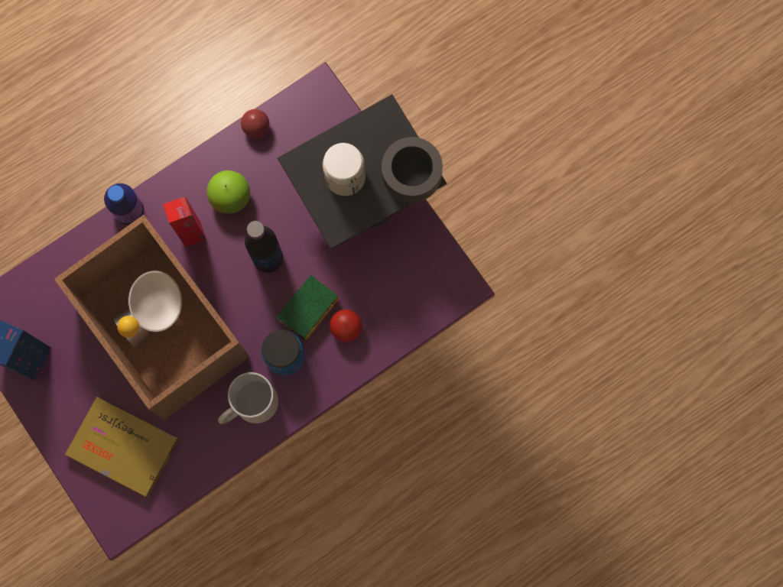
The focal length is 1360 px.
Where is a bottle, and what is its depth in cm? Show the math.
Location: (263, 248)
Edges: (248, 253), (277, 240)
Span in pixels = sqrt((277 - 248)^2 + (253 - 240)^2) = 32 px
True span: about 5.8 cm
Depth = focal length * true span / span in pixels = 1360 * 5.8 / 32 = 246.5 cm
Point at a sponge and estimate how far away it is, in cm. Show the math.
Location: (307, 307)
Edges: (290, 329), (325, 286)
Span in pixels = sqrt((325 - 290)^2 + (329 - 286)^2) = 55 px
True span: about 10.6 cm
Depth = focal length * true span / span in pixels = 1360 * 10.6 / 55 = 262.1 cm
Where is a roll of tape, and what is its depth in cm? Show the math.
Location: (411, 148)
Edges: (412, 137), (412, 202)
Span in pixels = 202 - 137 = 65 px
True span: about 12.0 cm
Depth = focal length * true span / span in pixels = 1360 * 12.0 / 65 = 251.1 cm
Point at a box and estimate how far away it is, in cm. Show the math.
Location: (21, 351)
Edges: (9, 369), (26, 331)
Span in pixels = sqrt((26 - 9)^2 + (369 - 331)^2) = 42 px
True span: about 7.4 cm
Depth = focal length * true span / span in pixels = 1360 * 7.4 / 42 = 239.6 cm
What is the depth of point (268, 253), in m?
2.511
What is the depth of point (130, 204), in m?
2.583
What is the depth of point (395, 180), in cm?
246.7
